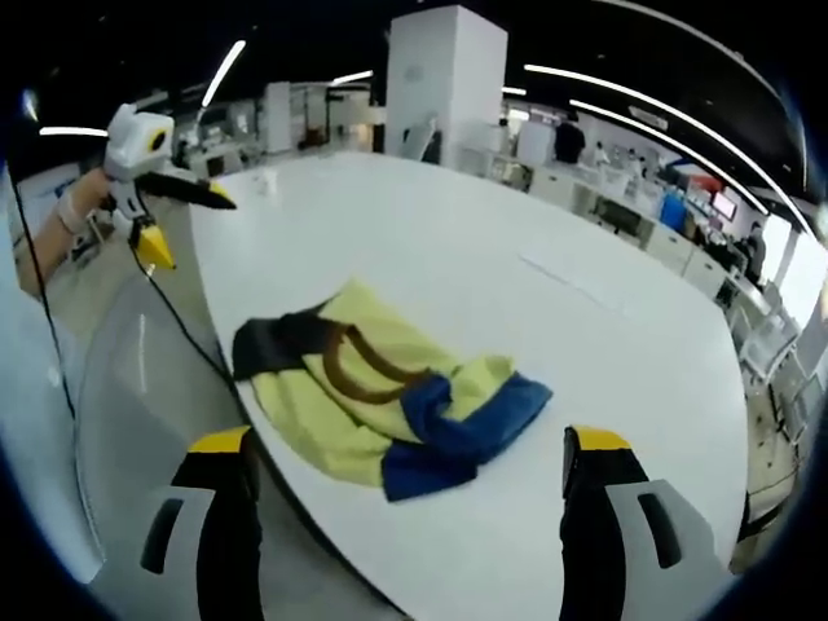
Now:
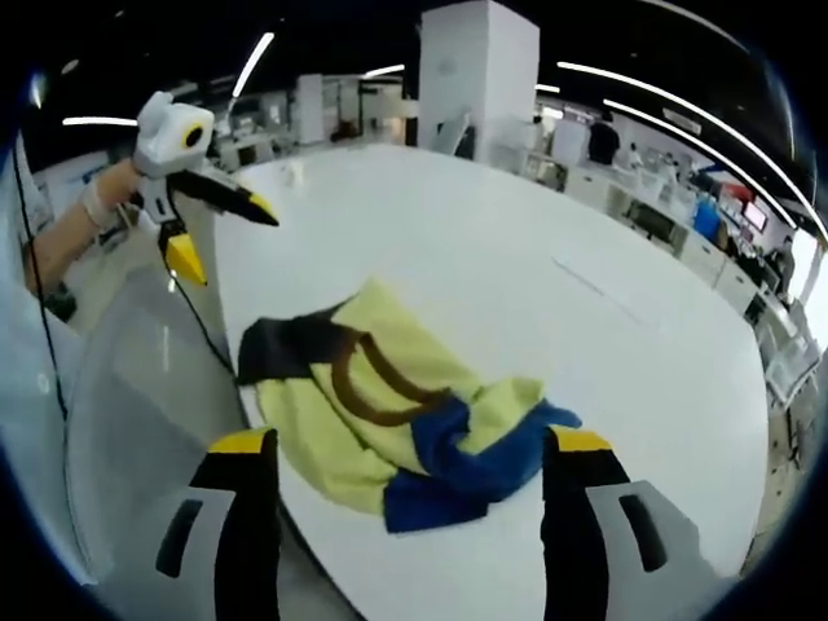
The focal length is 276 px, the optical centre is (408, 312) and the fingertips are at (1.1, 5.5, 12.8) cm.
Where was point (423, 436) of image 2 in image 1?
[413, 408]
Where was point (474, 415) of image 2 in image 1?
[454, 388]
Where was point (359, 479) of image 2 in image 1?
[357, 453]
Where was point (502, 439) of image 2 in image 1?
[481, 407]
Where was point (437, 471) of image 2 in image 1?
[429, 438]
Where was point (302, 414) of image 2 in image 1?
[298, 401]
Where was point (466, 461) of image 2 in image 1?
[452, 428]
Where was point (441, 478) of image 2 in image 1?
[433, 444]
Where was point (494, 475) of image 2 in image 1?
[479, 438]
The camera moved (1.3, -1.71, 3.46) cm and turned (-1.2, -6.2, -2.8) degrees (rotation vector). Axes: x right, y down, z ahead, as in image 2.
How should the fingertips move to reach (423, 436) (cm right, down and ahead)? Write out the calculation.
In image 1: (413, 408)
Lens distortion: too large to triangulate
Estimated depth ≈ 20.6 cm
Right of the camera ≈ 1.2 cm
Down from the camera ≈ 10.0 cm
From the fingertips = (right, down, depth) - fingertips = (1.2, 10.0, 20.6) - (1.1, 5.5, 12.8) = (0.1, 4.5, 7.8) cm
Between the fingers? no
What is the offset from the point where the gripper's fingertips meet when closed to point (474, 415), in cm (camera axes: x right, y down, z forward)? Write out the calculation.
In image 1: (454, 388)
Lens distortion: too large to triangulate
Estimated depth ≈ 21.8 cm
Right of the camera ≈ 5.6 cm
Down from the camera ≈ 8.8 cm
From the fingertips = (right, down, depth) - fingertips = (5.6, 8.8, 21.8) - (1.1, 5.5, 12.8) = (4.5, 3.3, 9.0) cm
Between the fingers? no
